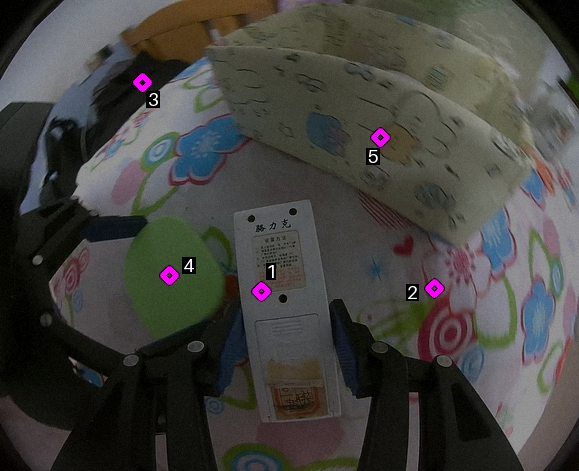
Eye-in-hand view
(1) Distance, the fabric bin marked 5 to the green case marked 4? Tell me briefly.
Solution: I get 147 mm.
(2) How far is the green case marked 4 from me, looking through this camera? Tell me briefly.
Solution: Somewhere near 132 mm.
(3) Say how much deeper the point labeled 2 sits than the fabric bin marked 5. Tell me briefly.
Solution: That's about 37 mm.
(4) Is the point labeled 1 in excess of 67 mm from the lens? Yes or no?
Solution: yes
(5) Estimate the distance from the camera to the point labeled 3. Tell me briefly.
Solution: The camera is 521 mm from the point labeled 3.
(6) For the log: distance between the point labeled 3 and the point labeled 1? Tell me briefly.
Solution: Around 922 mm, point to point.
